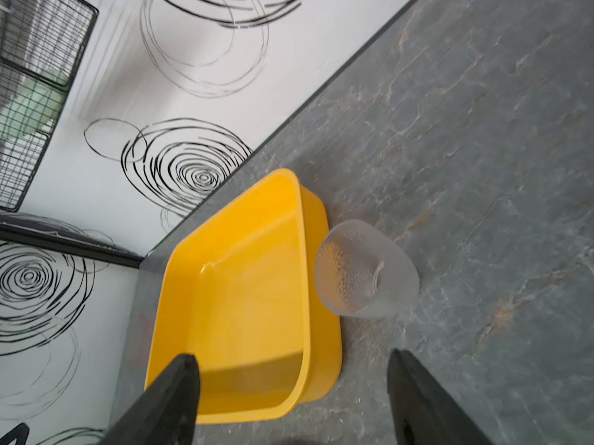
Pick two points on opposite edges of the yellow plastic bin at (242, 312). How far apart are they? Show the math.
Physical size ~ 25.6 cm
Edge pixels: (226, 206), (249, 420)
Size in the image = sqrt((249 - 226)**2 + (420 - 206)**2) = 215 px
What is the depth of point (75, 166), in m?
0.674
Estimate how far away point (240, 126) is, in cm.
60.7
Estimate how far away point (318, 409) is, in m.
0.312
